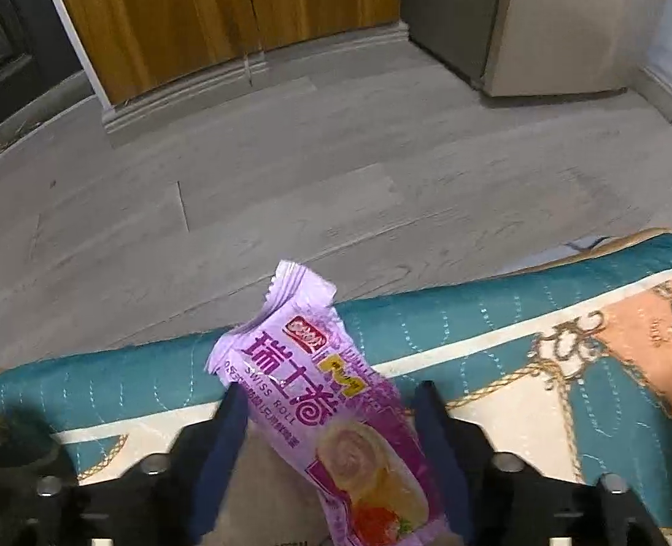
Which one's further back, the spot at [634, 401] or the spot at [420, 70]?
spot at [420, 70]

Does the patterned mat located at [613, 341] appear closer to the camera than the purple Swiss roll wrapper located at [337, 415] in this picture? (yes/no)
no

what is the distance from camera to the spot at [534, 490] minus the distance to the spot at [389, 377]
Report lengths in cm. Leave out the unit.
-9.0

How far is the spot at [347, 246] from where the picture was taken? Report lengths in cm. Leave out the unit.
47.8

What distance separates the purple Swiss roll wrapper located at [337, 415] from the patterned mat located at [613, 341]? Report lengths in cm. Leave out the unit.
14.5

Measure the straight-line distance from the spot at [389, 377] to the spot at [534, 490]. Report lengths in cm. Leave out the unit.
9.3

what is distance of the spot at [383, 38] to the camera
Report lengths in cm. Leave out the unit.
68.9

